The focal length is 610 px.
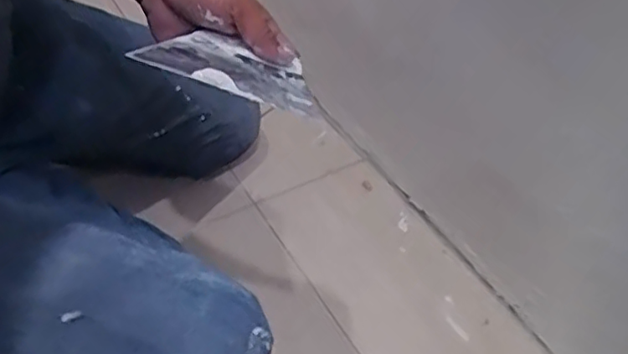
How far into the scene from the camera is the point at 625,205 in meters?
0.519

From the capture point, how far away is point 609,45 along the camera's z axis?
386mm

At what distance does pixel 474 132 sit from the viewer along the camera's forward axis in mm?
671

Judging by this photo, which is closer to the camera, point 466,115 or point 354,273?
point 466,115

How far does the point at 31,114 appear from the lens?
57.5cm

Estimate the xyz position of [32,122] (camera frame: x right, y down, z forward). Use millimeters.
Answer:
(-267, -51, 574)

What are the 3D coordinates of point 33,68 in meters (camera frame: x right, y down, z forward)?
(-0.273, -0.106, 0.590)

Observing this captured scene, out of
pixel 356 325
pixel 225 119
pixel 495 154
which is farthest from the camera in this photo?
pixel 225 119

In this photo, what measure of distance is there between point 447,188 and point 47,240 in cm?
51.0

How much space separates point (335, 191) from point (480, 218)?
23.8cm

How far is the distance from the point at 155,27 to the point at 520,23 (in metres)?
0.309

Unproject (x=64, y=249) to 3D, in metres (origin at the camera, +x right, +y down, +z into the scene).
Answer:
(-0.159, 0.046, 0.384)

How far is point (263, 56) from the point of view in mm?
488

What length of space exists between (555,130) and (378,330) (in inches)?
12.43

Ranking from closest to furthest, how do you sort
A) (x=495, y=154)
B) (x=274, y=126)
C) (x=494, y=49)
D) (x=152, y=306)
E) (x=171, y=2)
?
(x=152, y=306)
(x=171, y=2)
(x=494, y=49)
(x=495, y=154)
(x=274, y=126)

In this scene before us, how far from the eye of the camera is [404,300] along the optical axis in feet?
2.451

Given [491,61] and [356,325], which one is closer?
[491,61]

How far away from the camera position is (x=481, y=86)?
0.620 m

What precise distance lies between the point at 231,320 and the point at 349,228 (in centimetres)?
48.8

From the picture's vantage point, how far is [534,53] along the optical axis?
505 millimetres

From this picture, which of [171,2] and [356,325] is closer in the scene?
[171,2]

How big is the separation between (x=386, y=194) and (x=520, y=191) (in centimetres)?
27.2

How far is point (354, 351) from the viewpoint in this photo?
69.7cm
